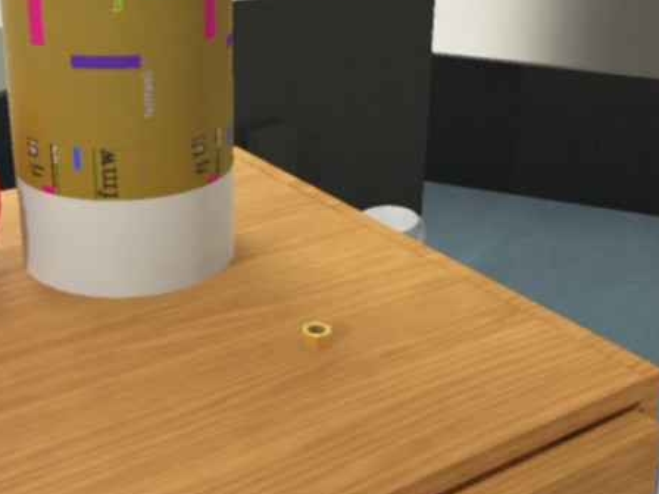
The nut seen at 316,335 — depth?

approximately 36.9 cm

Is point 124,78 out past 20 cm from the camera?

yes

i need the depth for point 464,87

approximately 178.0 cm

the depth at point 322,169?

approximately 130.8 cm

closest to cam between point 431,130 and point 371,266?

point 371,266

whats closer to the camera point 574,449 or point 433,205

point 574,449

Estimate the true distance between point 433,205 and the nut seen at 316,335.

approximately 141.5 cm

